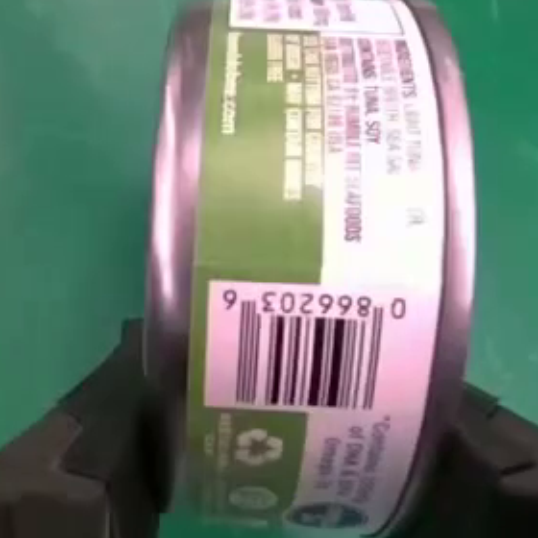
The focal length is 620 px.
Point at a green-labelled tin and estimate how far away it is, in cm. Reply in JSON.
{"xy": [316, 244], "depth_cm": 6.6}
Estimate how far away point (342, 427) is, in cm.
7.0
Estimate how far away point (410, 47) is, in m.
0.076
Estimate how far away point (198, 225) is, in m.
0.067
